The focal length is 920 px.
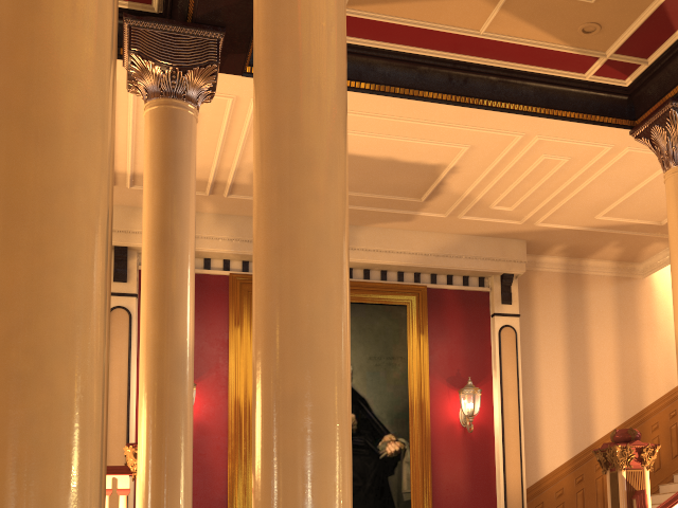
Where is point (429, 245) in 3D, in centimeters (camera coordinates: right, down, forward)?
(116, -12, 1204)

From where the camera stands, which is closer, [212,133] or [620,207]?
[212,133]

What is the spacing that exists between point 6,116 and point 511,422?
1023 cm

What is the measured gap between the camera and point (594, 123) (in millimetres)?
8247

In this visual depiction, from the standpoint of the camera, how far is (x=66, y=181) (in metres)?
2.39

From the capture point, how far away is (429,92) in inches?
311

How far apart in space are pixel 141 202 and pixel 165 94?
448 cm

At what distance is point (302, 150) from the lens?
11.3ft

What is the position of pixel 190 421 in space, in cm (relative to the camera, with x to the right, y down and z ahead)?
(-98, 113, 629)

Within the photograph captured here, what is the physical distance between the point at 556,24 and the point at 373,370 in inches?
219

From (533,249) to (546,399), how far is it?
2.10m

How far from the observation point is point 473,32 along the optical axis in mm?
7483

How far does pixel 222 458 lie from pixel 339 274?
8.09 meters

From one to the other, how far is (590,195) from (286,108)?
8.02m

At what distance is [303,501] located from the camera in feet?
10.0

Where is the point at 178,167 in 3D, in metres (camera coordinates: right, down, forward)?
(-1.09, -0.56, 6.75)

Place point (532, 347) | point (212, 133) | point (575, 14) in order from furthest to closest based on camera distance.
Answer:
1. point (532, 347)
2. point (212, 133)
3. point (575, 14)

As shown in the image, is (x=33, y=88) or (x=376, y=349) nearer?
(x=33, y=88)

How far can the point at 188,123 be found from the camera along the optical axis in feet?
22.6

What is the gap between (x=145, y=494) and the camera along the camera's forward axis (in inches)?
238

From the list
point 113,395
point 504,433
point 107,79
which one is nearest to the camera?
point 107,79

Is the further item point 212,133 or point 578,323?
point 578,323

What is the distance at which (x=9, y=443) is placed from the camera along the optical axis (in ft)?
7.04
